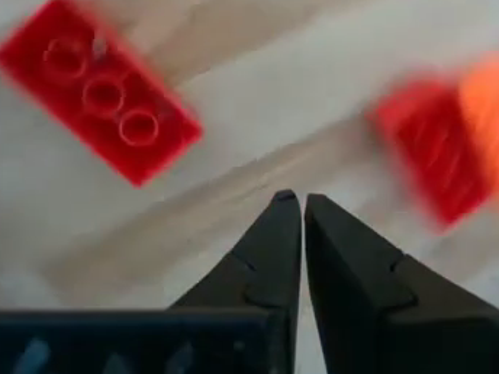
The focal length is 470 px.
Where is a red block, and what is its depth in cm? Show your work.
Pixel: (96, 103)
Opposite edges: (24, 21), (179, 154)
Apparent size = √((179 − 24)² + (154 − 21)²) = 204 px
True size ≈ 6.6 cm
Distance = focal length × true size ÷ apparent size = 470 × 6.6 ÷ 204 = 15.2 cm
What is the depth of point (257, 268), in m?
0.07
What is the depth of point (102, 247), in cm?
19.8
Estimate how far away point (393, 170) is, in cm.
21.5
